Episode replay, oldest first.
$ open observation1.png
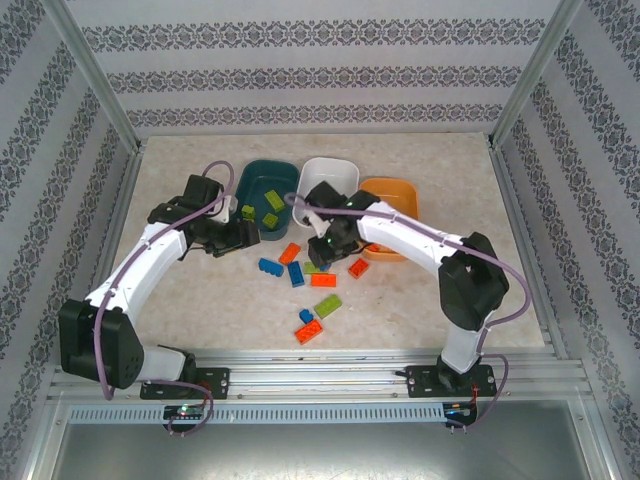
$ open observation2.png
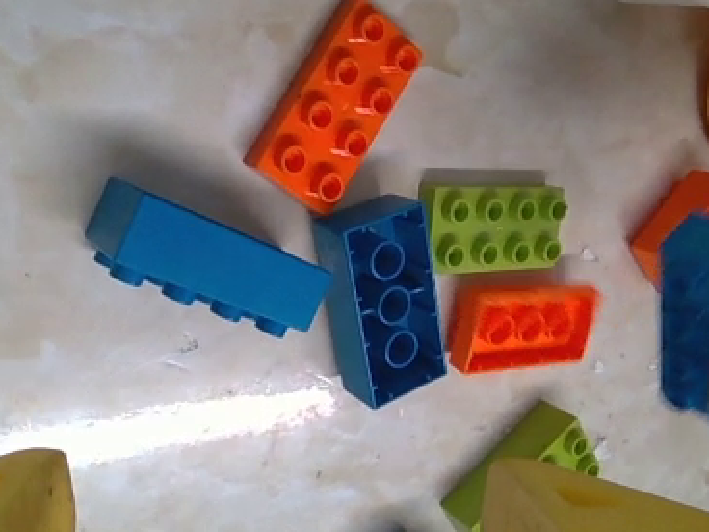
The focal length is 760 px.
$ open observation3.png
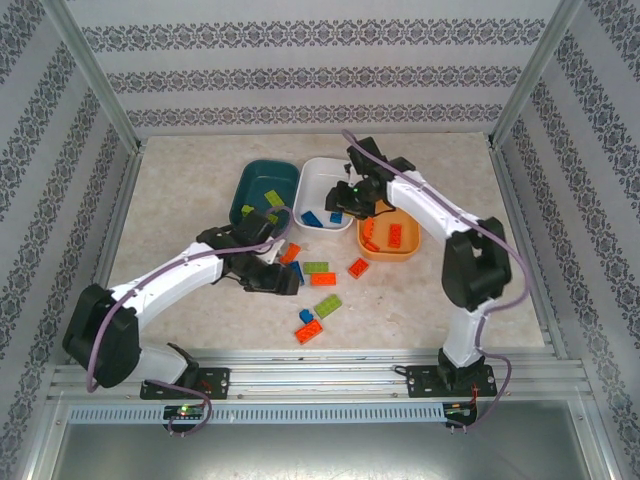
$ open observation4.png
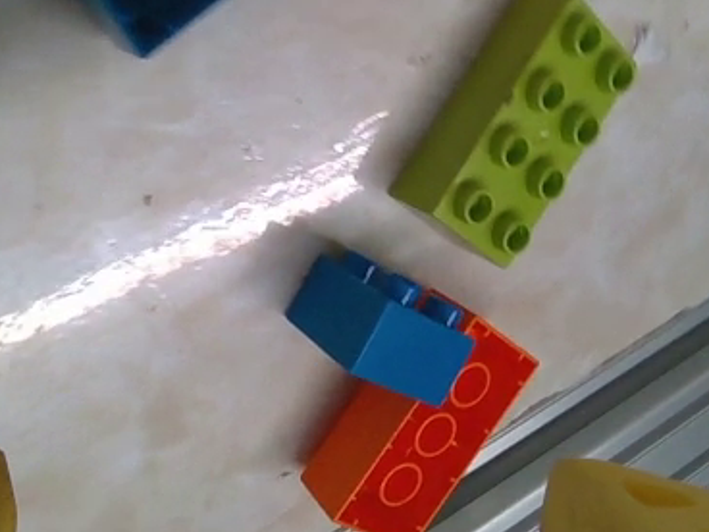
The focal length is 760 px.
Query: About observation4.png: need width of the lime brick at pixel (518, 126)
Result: around 3.6 centimetres
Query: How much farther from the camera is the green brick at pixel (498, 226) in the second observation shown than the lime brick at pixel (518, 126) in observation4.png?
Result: 9.5 centimetres
